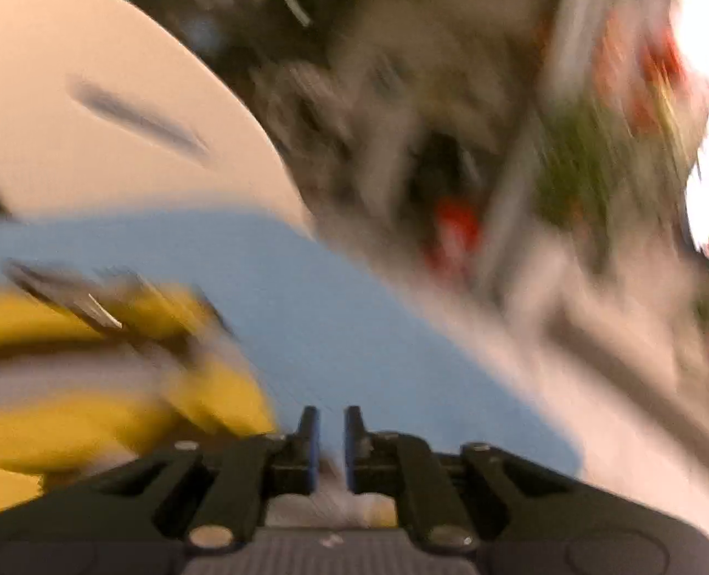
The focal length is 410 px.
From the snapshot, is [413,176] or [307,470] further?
[413,176]

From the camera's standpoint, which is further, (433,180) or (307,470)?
(433,180)

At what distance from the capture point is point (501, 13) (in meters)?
2.351

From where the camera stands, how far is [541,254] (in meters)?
2.144

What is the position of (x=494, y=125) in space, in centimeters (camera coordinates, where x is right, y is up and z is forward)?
(85.6, 100.1, 226.7)

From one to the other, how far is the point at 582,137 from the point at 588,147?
0.195 feet

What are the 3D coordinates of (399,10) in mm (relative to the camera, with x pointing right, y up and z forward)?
(406, 2363, 2866)

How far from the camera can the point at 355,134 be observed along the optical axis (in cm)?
309.7

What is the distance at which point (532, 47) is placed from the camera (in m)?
1.975

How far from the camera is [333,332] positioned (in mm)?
611

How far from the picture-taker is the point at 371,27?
9.972 feet

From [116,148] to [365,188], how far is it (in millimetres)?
2467

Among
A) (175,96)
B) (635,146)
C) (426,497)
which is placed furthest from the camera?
(635,146)

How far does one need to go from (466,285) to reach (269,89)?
2.033 meters

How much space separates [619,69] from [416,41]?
5.731 ft

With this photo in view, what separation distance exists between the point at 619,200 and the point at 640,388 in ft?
3.498

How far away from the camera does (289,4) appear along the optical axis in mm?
2799

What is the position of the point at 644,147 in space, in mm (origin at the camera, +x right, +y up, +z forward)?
(1458, 742, 1585)

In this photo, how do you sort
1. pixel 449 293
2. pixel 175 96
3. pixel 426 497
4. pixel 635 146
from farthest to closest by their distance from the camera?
pixel 449 293 → pixel 635 146 → pixel 175 96 → pixel 426 497

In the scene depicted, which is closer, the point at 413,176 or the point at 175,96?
the point at 175,96

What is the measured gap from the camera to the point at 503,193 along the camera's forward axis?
2.248 meters

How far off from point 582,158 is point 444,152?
3.355ft

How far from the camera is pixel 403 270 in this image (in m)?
2.421
